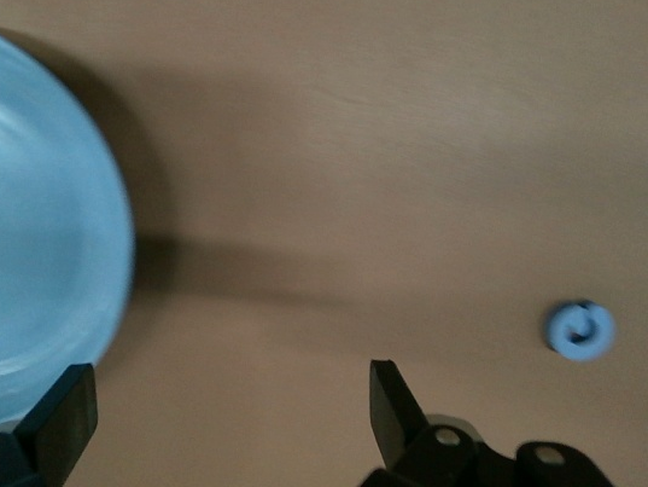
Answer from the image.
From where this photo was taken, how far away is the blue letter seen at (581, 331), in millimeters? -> 245
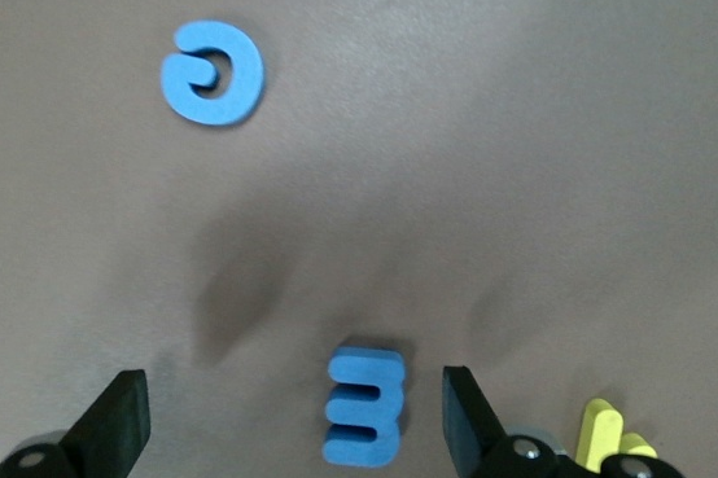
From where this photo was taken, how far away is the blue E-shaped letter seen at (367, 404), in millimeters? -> 157
